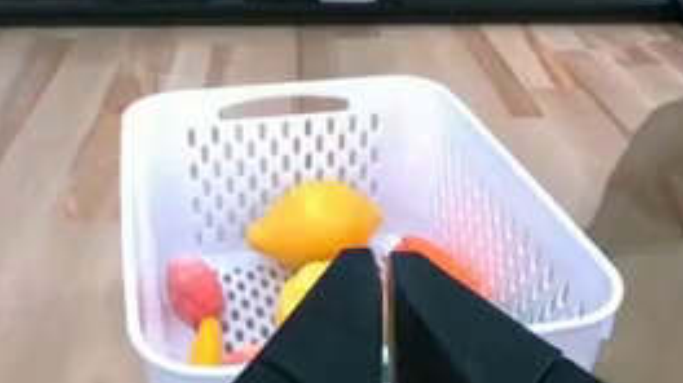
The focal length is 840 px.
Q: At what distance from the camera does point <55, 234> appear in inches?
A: 17.0 inches
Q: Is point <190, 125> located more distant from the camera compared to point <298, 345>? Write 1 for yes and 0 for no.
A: 1
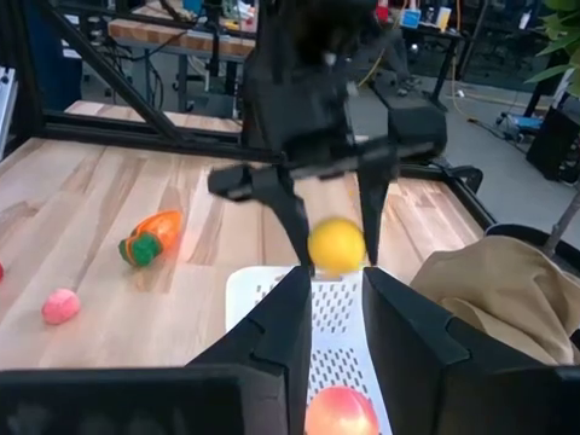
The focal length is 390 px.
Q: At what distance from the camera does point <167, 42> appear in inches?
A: 61.1 inches
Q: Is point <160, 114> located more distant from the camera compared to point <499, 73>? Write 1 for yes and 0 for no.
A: 0
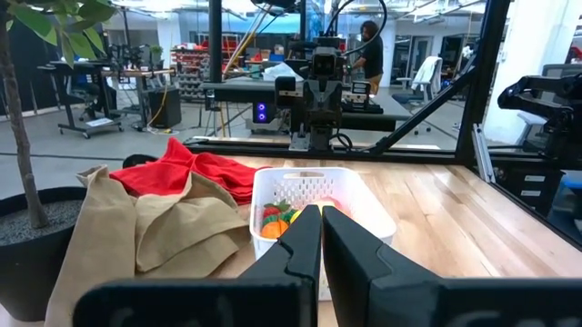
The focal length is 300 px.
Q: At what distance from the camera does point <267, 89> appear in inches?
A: 40.7 inches
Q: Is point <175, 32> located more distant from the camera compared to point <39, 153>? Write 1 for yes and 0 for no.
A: 1
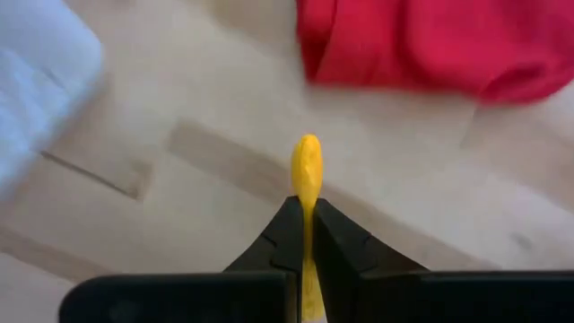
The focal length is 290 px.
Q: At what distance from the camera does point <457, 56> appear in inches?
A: 4.7 inches
